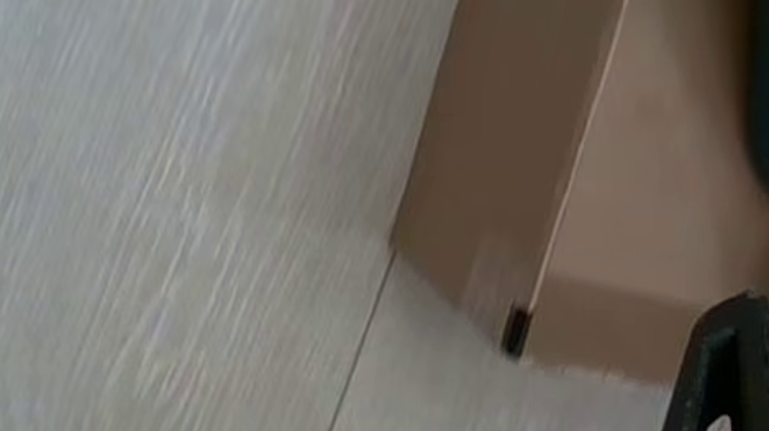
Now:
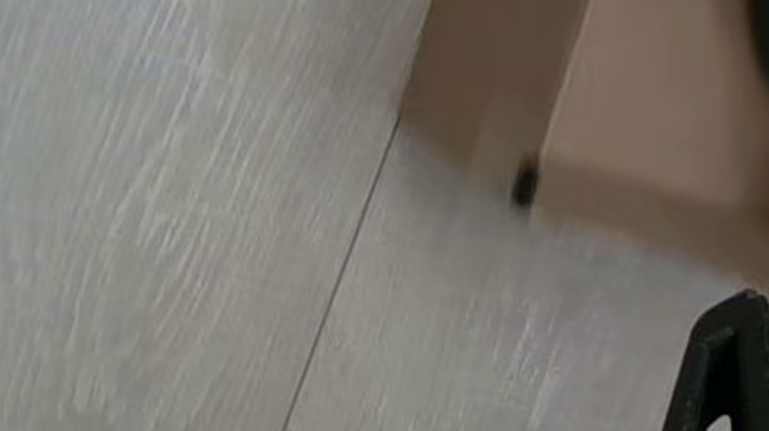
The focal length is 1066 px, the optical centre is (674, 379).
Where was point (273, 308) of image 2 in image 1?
out of view
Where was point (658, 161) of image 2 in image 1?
[652, 279]
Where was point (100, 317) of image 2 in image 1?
out of view
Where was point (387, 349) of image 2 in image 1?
out of view
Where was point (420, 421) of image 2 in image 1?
out of view
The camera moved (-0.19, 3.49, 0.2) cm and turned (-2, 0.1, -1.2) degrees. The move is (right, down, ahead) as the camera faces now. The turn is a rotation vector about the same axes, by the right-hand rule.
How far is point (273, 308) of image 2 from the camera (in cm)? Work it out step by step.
In image 1: out of view, so can't triangulate
Depth by eye ≈ 40.4 cm
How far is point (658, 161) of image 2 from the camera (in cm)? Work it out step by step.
In image 1: (652, 279)
Lens distortion: small
With the camera's turn undone = (652, 279) rotated by (2, -0.1, 1.2) degrees = (653, 241)
Parallax in y = 241 - 161 = 80 px
Pixels from centre = 241 - 379 = -138 px
Depth = (focal length × move down - pixels from centre × move ahead) / parallax = (1066 × 3.49 - (-138) × 0.2) / 80 = (3720.34 - (-27.6)) / 80 = 3747.94 / 80 = 46.8 cm
